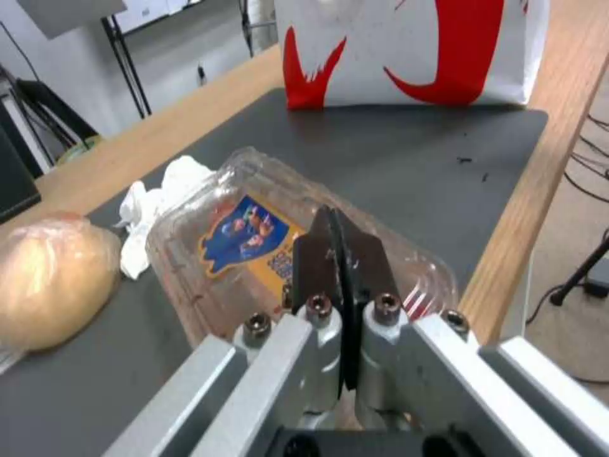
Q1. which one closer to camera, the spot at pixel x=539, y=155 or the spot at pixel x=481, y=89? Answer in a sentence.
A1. That would be the spot at pixel x=539, y=155.

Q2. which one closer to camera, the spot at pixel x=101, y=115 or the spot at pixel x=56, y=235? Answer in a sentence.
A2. That would be the spot at pixel x=56, y=235.

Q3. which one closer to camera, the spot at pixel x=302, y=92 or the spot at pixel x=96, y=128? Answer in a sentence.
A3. That would be the spot at pixel x=302, y=92.

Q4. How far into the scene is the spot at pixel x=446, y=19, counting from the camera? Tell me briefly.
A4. 269 millimeters.

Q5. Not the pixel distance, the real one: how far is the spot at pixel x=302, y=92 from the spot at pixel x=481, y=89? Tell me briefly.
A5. Estimated: 213 millimeters.

